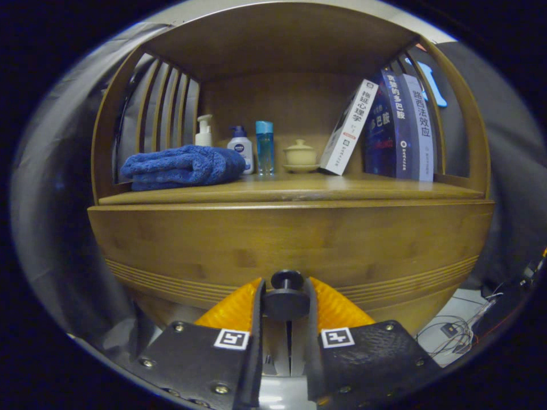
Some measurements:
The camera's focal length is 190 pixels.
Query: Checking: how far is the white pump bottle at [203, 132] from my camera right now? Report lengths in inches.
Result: Roughly 16.2 inches from the viewpoint.
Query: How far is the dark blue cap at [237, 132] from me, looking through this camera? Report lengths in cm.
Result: The depth is 41.4 centimeters.
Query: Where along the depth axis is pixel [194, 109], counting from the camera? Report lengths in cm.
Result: Maybe 43.9 centimeters.
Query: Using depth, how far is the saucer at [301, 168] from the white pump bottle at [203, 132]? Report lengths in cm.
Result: Just about 26.5 centimeters.
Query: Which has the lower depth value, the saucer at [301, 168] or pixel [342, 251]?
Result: Pixel [342, 251] is closer to the camera.
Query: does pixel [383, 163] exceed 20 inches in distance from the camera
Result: No
